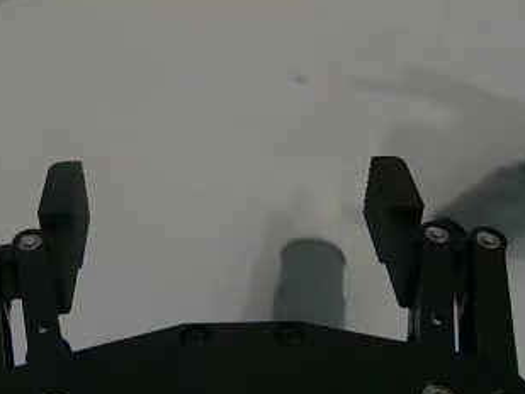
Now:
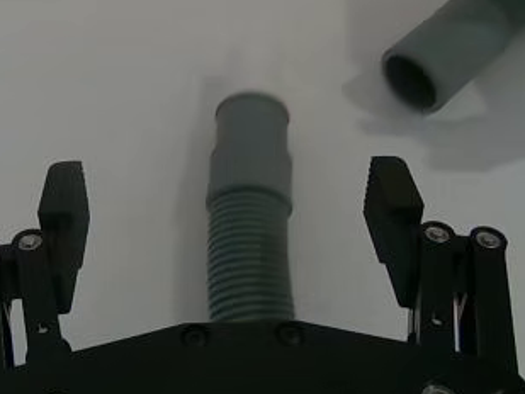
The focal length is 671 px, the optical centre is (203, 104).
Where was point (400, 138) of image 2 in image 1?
hidden
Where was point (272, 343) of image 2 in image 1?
on the gripper
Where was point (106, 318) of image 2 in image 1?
out of view
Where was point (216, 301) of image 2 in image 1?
out of view
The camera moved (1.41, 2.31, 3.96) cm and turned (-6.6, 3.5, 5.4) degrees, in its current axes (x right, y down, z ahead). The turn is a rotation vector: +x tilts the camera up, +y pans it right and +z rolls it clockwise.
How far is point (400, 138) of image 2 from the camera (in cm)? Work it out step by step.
Same point in image 1: hidden, so can't triangulate
Estimated depth ≈ 24.3 cm
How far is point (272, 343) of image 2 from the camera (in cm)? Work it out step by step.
Same point in image 1: it moves with the camera, so can't triangulate
Estimated depth ≈ 10.3 cm
